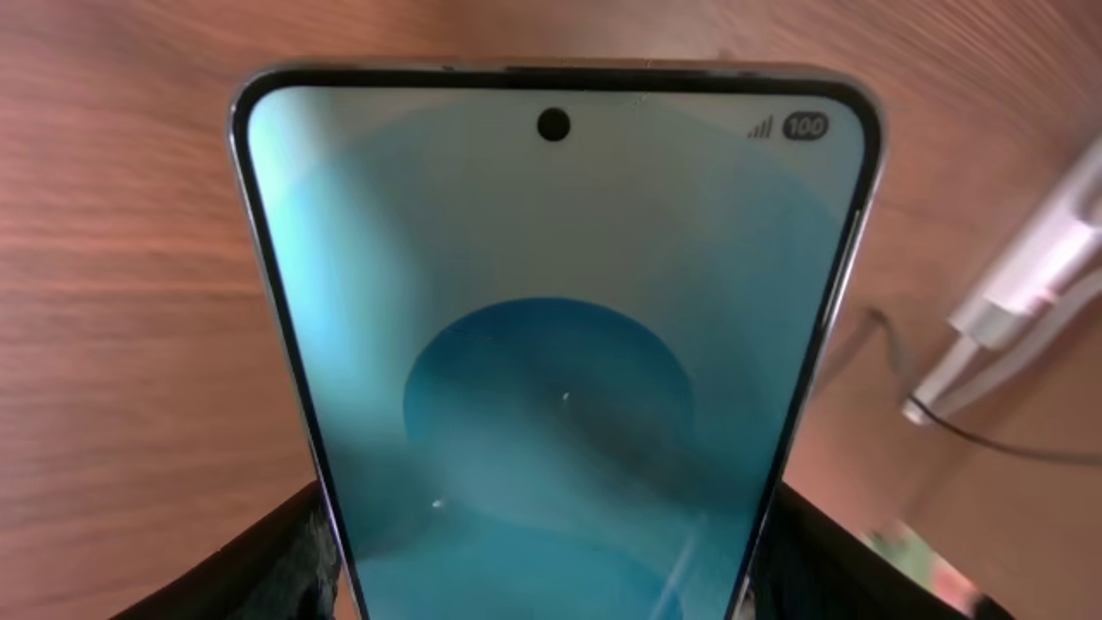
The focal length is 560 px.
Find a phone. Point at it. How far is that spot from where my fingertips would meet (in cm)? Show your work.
Where the fingertips would meet: pixel (546, 509), depth ~ 9.5 cm
Phone: pixel (557, 238), depth ~ 6.4 cm
Ahead = object depth - fingertip depth = 6.4 - 9.5 = -3.1 cm
Right of the fingertips ~ 0.2 cm
Down from the fingertips ~ -4.2 cm
Straight-line distance = sqrt(ahead**2 + right**2 + down**2) = sqrt((-3.1)**2 + 0.2**2 + (-4.2)**2) = 5.2 cm
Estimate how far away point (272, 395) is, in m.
0.17
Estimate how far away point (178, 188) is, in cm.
12.4
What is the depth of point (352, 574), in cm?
9.4
